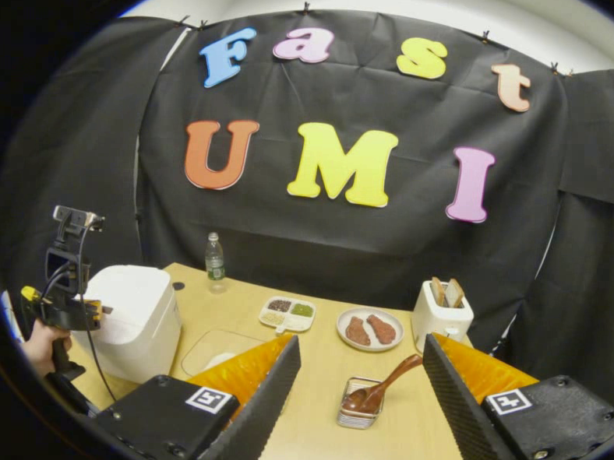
Prompt: the plate at (369,329) or the wooden spoon at (382,389) nearer to camera
Response: The wooden spoon

Prompt: the small metal holder at (360,419) or the divided dish at (287,312) nearer to camera
Response: The small metal holder

Prompt: the spot at pixel (240,317) or the spot at pixel (157,305) nearer to camera
Response: The spot at pixel (157,305)

Prompt: the spot at pixel (220,337) or the spot at pixel (441,313) nearer to camera
Response: The spot at pixel (441,313)

Prompt: what is distance of the spot at pixel (314,184) to the camera
Response: Roughly 34.7 inches

